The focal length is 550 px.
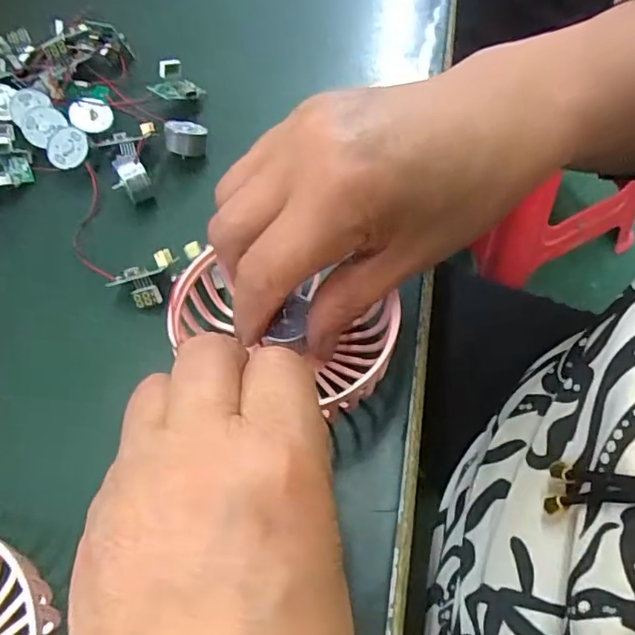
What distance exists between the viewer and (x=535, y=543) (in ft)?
0.876

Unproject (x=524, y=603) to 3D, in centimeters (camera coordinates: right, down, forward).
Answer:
(9.7, 13.4, 26.0)

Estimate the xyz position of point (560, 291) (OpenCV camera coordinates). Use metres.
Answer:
(0.226, -0.025, 0.517)

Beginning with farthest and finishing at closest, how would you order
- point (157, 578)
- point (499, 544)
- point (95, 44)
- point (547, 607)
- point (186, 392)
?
point (95, 44) → point (499, 544) → point (547, 607) → point (186, 392) → point (157, 578)

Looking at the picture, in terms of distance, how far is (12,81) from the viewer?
328mm

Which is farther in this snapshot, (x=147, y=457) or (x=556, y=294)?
(x=556, y=294)

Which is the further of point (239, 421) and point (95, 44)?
point (95, 44)

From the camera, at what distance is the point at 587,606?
0.212 meters

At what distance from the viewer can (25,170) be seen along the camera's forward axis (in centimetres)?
30.4

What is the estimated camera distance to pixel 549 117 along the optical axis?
0.661 ft

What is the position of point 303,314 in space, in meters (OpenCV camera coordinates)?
(-0.006, -0.001, 0.220)

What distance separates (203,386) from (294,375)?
0.083 ft

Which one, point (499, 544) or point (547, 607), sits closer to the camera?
point (547, 607)

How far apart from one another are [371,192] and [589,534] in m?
0.167

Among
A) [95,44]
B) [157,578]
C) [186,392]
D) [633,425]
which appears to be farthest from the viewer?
[95,44]

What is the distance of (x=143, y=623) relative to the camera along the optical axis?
4.81 inches

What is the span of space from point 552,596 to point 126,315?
234 mm

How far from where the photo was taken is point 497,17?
2.250 ft

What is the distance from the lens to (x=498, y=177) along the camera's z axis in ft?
0.648

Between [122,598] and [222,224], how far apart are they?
0.408ft

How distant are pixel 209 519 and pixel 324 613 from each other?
0.035 m

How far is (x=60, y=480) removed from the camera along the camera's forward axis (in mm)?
227

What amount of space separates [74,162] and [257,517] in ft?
0.818
